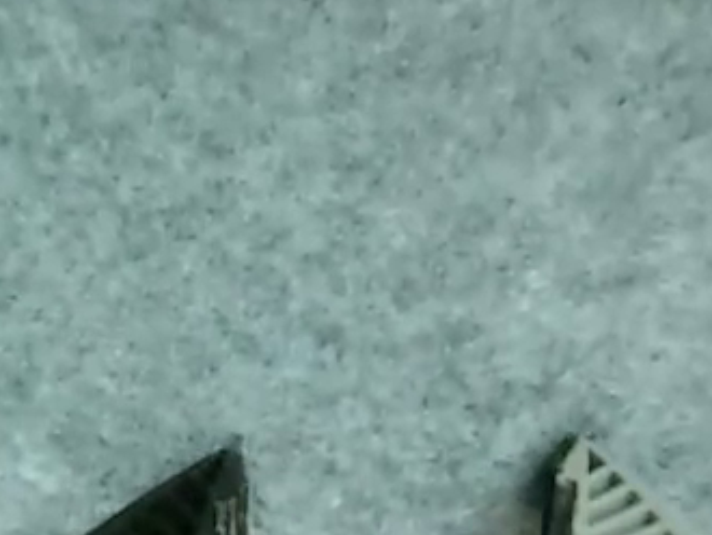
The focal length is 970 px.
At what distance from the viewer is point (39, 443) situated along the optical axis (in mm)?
113

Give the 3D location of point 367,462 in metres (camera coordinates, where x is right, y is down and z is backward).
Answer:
(0.001, 0.024, -0.117)

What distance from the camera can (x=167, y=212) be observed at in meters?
0.110

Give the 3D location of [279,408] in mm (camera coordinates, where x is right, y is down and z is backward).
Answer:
(-9, 17, -115)

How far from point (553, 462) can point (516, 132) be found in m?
0.040

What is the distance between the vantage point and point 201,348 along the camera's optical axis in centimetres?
11.3

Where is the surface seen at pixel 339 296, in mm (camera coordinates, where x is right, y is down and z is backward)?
(-2, 3, -113)

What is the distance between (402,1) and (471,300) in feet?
0.113

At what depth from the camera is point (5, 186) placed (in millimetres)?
108

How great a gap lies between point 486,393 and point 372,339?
15mm

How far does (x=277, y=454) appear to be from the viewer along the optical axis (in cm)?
11.6

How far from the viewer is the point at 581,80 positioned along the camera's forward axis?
0.366 feet

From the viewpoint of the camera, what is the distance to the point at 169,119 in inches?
4.25

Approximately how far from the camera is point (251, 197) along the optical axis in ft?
0.362

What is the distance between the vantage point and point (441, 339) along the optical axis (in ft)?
0.379

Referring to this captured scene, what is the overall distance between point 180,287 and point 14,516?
1.38 inches

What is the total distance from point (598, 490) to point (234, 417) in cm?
4.3
